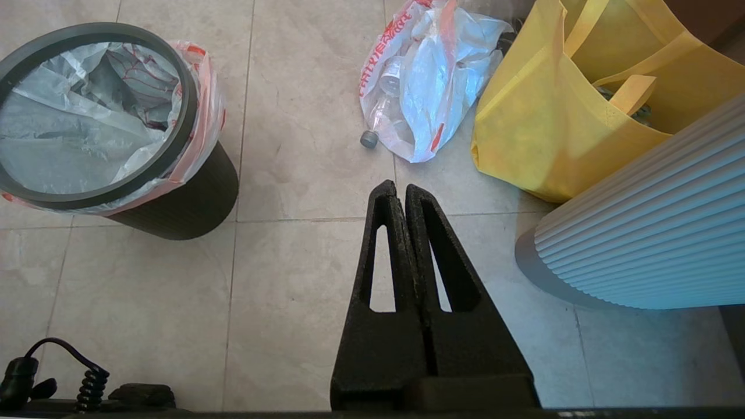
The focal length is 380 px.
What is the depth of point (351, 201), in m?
0.709
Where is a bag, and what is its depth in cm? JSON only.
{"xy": [433, 59], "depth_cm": 56.3}
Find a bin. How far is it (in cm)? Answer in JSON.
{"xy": [112, 153], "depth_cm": 49.3}
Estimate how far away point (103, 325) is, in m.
0.627
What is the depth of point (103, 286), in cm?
64.9
